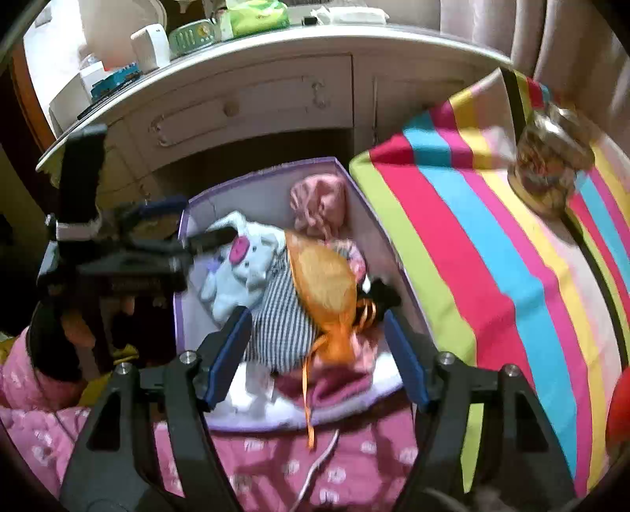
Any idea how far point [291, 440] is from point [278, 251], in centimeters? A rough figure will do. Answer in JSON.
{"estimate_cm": 20}

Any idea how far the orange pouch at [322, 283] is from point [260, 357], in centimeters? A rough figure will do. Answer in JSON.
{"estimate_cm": 9}

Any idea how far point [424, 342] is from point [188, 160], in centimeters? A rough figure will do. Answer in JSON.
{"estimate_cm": 56}

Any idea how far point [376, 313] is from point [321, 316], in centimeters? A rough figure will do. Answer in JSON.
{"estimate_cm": 6}

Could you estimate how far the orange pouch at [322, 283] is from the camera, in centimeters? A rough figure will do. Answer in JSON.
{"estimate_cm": 22}

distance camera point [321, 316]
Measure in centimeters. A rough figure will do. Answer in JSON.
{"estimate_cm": 21}

